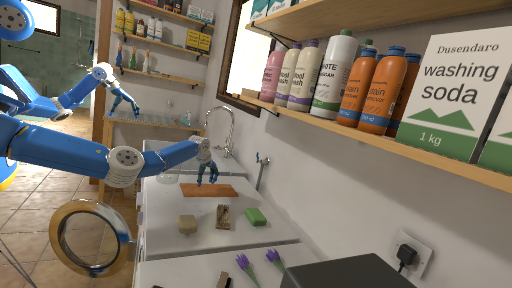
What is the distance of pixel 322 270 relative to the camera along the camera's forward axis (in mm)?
420

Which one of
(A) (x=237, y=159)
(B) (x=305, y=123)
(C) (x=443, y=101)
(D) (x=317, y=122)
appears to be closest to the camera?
(C) (x=443, y=101)

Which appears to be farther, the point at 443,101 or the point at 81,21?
the point at 81,21

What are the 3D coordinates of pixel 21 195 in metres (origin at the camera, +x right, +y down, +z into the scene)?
(-2.138, 0.469, 2.150)

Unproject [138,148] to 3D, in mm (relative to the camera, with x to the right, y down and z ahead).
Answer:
(-1339, 51, 2688)

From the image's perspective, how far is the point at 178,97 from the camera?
2707 millimetres

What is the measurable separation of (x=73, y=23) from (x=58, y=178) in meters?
4.877

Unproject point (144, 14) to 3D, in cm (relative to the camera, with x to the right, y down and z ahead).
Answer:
(-111.1, -129.0, 235.0)

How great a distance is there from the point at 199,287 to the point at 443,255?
1.951 feet

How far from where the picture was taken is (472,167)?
0.328 m

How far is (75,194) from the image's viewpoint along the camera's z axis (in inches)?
92.32

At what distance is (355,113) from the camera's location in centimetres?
54.0

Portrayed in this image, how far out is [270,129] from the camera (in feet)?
4.313

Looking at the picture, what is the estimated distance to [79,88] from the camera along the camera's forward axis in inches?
44.26

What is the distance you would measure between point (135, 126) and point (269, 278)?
2.432 meters

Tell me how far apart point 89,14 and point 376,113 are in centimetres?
730.1

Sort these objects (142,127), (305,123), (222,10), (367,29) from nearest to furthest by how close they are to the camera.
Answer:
(367,29) < (305,123) < (222,10) < (142,127)

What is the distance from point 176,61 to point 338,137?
226.6 centimetres

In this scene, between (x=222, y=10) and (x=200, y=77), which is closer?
(x=222, y=10)

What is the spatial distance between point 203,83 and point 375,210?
2.293 meters

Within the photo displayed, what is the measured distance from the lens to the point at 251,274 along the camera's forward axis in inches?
26.51

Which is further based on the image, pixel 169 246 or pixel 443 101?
pixel 169 246

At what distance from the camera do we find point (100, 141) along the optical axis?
249.8cm
